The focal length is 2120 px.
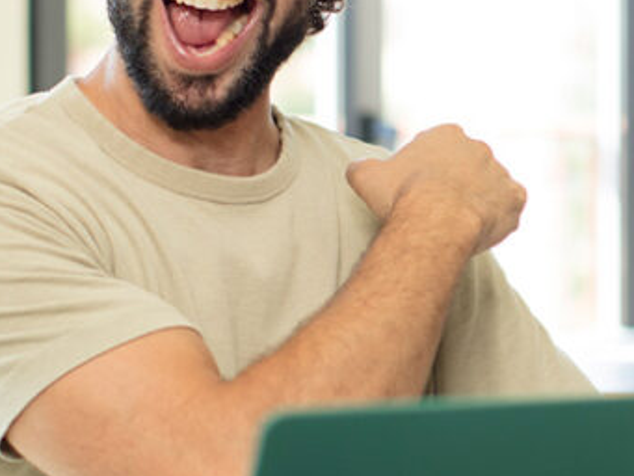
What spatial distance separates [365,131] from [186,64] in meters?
2.12

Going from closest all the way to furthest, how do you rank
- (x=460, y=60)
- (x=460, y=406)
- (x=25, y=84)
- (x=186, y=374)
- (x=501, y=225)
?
(x=460, y=406) < (x=186, y=374) < (x=501, y=225) < (x=25, y=84) < (x=460, y=60)

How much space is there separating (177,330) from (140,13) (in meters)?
0.32

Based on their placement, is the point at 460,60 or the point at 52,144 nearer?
the point at 52,144

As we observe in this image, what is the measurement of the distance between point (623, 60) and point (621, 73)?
26 millimetres

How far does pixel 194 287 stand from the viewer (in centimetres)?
144

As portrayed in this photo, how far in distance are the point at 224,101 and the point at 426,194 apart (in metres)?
0.16

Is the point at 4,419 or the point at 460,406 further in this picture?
the point at 4,419

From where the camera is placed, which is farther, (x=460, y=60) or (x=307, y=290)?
(x=460, y=60)

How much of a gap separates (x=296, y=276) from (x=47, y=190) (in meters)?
0.21

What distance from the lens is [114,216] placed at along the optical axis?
56.2 inches

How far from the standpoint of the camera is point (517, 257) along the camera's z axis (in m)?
4.34

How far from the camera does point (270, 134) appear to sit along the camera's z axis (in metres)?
1.59

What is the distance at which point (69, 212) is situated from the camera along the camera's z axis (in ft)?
4.55

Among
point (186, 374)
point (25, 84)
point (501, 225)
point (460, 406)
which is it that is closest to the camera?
point (460, 406)

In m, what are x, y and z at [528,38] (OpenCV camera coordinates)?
(0.42, -0.40, 4.20)

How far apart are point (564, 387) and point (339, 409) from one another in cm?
83

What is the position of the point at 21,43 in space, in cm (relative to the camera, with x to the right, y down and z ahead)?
(-37, -24, 267)

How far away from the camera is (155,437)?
1.21 metres

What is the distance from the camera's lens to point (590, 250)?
4.24 m

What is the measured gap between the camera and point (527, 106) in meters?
4.24

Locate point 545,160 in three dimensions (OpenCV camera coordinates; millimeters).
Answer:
(461, -155, 4252)

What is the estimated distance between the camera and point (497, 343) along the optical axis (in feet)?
5.12
